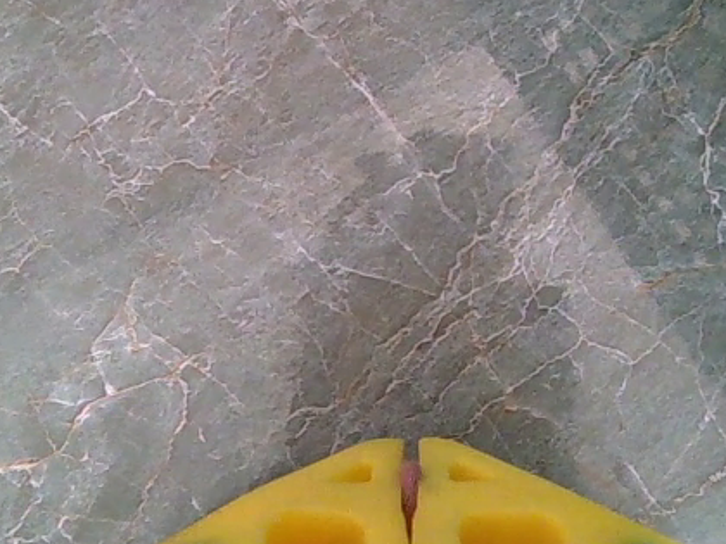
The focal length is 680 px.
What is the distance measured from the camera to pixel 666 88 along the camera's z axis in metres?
0.121

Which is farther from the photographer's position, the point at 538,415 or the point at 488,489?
the point at 538,415

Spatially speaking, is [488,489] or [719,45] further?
[719,45]

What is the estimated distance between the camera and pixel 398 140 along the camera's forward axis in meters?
0.127

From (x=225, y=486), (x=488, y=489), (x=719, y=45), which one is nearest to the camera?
(x=488, y=489)

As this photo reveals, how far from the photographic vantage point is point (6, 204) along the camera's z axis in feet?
0.450

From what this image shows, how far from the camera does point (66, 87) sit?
0.133 metres

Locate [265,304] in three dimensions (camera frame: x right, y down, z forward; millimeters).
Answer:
(-19, 6, 134)

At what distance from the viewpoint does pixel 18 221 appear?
0.450 ft

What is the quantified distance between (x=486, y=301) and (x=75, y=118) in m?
0.087

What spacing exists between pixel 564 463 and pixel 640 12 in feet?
0.287

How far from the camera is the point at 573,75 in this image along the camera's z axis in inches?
4.81

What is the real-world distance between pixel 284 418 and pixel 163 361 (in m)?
0.026

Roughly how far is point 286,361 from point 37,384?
0.165 feet

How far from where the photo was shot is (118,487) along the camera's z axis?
0.142 m

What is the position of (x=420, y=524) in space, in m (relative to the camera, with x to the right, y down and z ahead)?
(0.006, 0.027, 0.073)

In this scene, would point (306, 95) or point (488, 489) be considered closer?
point (488, 489)

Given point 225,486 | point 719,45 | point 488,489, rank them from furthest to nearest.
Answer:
point 225,486
point 719,45
point 488,489

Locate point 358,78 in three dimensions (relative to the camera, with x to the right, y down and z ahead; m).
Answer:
(-0.001, -0.037, 0.127)

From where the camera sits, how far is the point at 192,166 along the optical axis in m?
0.132

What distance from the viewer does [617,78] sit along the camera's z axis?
12.1 cm

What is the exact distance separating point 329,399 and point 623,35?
0.294 feet

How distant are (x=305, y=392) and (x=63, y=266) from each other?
5.4 centimetres
